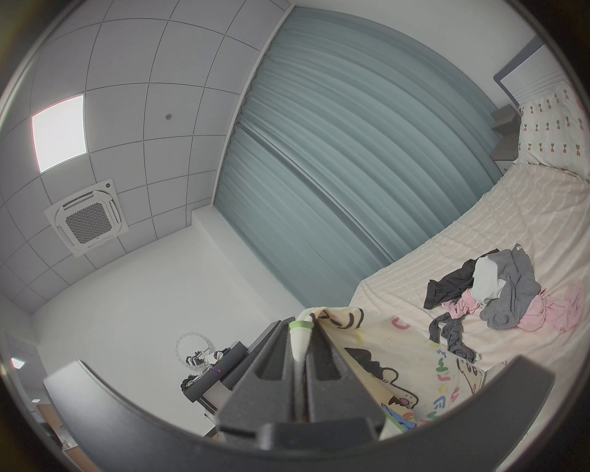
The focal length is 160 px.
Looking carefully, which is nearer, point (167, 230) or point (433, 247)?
point (433, 247)

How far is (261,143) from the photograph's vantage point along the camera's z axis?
1.758 metres

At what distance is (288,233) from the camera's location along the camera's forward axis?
2.093m

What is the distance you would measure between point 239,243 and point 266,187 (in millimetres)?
1178

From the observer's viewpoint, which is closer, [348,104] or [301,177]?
[348,104]

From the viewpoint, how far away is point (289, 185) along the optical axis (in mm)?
1784

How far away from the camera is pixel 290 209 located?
191.2 centimetres

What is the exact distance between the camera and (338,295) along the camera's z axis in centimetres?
204.6

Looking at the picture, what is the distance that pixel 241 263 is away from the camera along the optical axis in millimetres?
2480

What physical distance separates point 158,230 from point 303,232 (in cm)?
245.6

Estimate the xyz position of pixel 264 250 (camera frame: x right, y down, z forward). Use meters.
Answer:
(-0.485, 0.223, 2.520)

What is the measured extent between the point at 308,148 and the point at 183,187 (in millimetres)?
1914

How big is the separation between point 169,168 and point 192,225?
1378 millimetres

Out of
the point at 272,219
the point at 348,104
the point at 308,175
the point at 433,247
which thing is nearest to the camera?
the point at 433,247

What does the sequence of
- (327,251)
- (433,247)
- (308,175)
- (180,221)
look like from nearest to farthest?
(433,247) < (308,175) < (327,251) < (180,221)

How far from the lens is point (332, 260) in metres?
1.873

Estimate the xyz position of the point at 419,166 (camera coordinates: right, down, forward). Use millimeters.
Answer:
(1016, -567, 1018)

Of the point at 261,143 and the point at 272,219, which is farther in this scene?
the point at 272,219

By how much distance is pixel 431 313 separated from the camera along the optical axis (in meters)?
0.502

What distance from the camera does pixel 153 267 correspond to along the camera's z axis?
2041 mm

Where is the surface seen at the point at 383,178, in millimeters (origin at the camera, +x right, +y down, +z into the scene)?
(771, -506, 1228)

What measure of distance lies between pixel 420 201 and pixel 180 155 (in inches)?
105.56

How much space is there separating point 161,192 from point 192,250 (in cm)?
117.4
